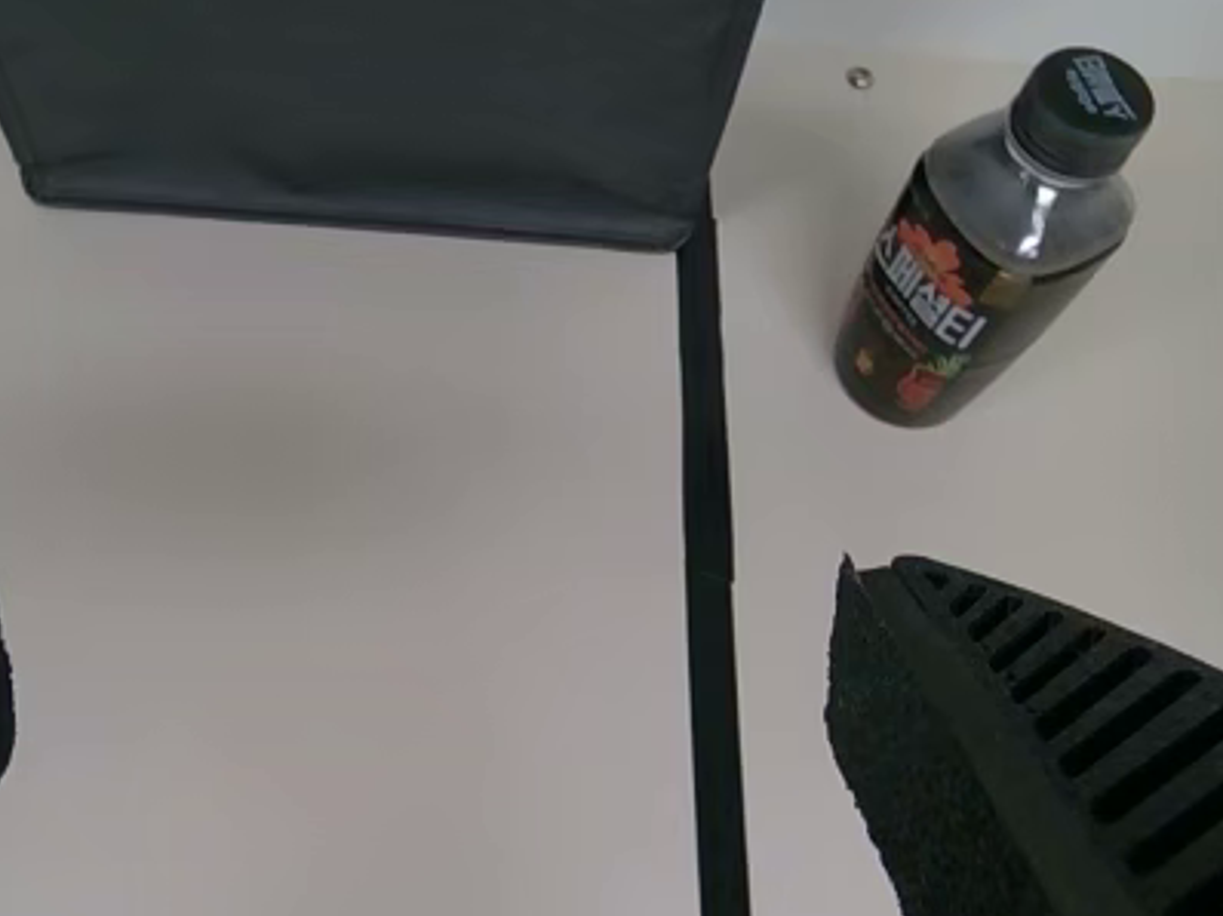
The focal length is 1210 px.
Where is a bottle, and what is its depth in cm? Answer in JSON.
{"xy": [1012, 210], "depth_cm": 39.5}
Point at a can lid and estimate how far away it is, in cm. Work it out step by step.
Location: (1080, 118)
Edge pixels: (1045, 167), (1117, 60)
Size in pixels = sqrt((1117 - 1045)^2 + (167 - 60)^2) = 129 px
Physical size ≈ 3.9 cm
Depth = focal length * physical size / size in pixels = 1210 * 3.9 / 129 = 36.6 cm
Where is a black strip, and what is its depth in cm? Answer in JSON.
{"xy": [705, 425], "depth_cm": 50.1}
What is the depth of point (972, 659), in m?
0.10
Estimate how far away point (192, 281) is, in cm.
51.3
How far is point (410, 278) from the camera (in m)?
0.52
